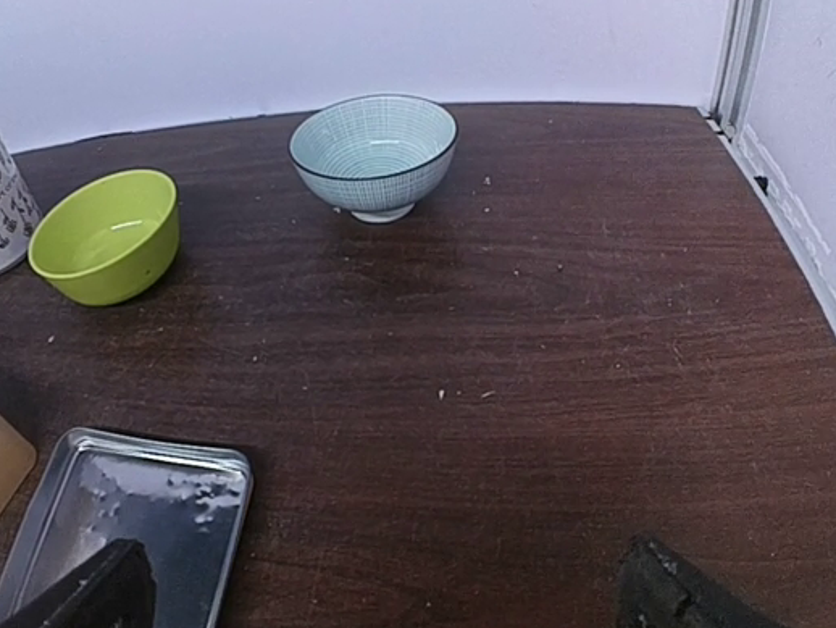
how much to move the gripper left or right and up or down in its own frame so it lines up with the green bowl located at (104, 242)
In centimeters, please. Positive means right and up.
-20.6, -3.7
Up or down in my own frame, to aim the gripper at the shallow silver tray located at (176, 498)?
down
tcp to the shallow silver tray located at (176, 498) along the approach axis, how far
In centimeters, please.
11.7
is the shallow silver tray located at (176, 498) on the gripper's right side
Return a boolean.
false
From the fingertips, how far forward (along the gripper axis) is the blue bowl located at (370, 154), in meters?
0.335
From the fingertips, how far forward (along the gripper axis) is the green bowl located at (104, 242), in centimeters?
29.7
